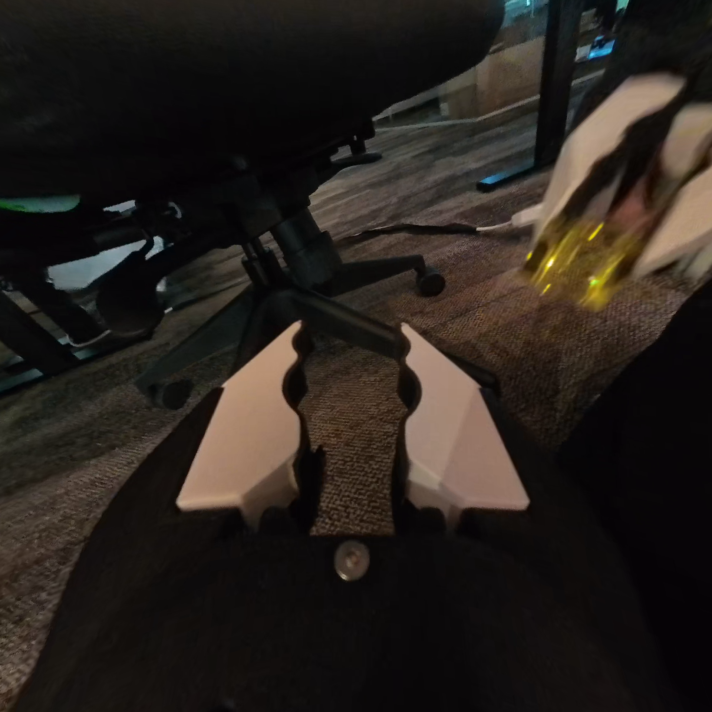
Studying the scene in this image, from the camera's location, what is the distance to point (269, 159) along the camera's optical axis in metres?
0.242

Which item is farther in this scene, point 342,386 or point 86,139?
point 342,386

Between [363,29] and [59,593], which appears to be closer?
[363,29]

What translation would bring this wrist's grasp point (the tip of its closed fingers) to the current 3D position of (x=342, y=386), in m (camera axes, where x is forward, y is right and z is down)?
(0.407, -0.026, 0.073)

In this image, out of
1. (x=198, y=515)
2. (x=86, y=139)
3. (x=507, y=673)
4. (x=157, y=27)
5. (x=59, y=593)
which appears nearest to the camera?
(x=507, y=673)

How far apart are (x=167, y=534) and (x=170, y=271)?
1.019 ft

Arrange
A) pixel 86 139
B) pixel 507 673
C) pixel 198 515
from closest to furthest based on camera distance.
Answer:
pixel 507 673 < pixel 198 515 < pixel 86 139

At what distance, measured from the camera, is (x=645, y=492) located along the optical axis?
187mm

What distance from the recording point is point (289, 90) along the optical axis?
15.5cm

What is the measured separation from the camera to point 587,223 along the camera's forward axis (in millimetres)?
101

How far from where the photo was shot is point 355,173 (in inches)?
84.02

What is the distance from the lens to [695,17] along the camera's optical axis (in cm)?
14.2

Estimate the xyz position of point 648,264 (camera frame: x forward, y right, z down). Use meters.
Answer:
(0.095, 0.093, -0.029)

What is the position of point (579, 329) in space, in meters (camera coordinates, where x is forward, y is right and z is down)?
(0.508, 0.380, -0.044)

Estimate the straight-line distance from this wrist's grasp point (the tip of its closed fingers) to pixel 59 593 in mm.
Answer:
582

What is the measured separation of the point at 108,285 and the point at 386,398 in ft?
1.279

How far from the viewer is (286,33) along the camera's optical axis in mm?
137

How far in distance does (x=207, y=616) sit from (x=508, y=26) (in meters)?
3.899

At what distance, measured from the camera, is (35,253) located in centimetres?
30.1

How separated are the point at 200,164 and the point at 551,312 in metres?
0.590

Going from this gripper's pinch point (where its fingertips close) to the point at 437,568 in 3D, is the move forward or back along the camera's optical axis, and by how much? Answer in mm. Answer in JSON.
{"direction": "back", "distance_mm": 103}

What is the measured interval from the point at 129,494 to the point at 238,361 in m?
0.356

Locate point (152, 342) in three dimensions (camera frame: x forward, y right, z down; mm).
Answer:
(931, -634, -42)

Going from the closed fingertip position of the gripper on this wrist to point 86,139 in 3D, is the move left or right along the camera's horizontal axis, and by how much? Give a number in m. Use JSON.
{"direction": "left", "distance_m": 0.134}

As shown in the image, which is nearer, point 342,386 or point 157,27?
point 157,27

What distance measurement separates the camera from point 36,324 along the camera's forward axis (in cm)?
86.9

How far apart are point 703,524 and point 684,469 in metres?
0.030
